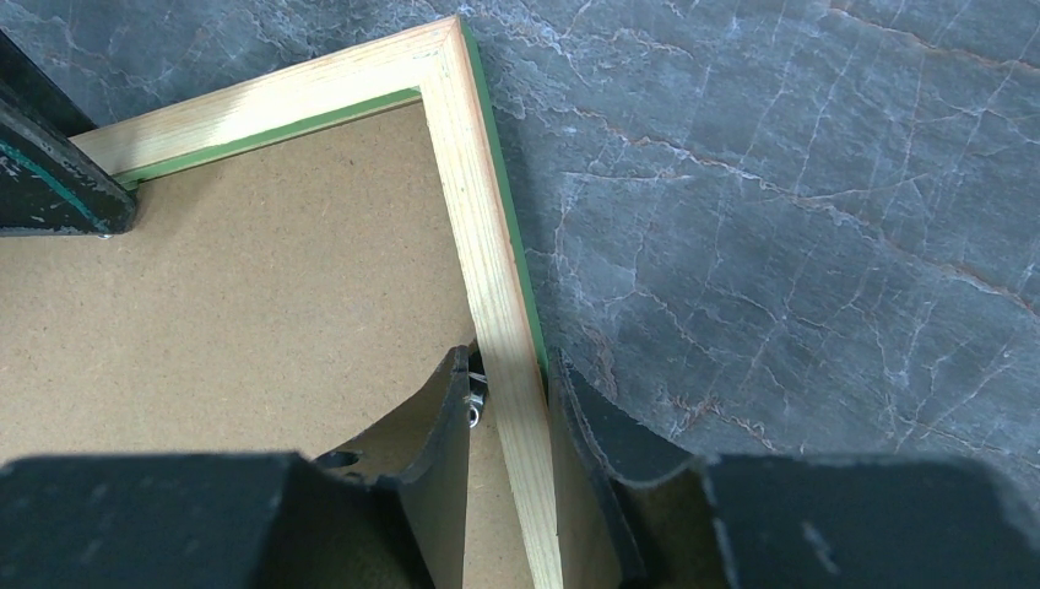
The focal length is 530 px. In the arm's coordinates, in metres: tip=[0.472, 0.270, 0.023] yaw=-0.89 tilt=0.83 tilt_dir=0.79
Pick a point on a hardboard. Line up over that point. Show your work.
Hardboard: pixel (236, 328)
Where the gripper would land: (513, 357)
Error right in the image ≈ -0.090 m
Error up in the image ≈ 0.007 m
Image right, in the arm's axes = (cos(yaw), sin(yaw)) = (cos(-0.89), sin(-0.89)) = (0.629, -0.777)
Image up, in the arm's axes = (-sin(yaw), cos(yaw)) = (0.777, 0.629)
Move = error right × image right + error up × image up = -0.090 × (0.629, -0.777) + 0.007 × (0.777, 0.629) = (-0.051, 0.074) m
Target = tip + move = (0.472, 0.270) + (-0.051, 0.074) = (0.421, 0.344) m
Length of the move = √((-0.051)² + 0.074²) = 0.090 m
Lined up to begin with (within 0.02 m)? 0.090 ≥ 0.02, so no
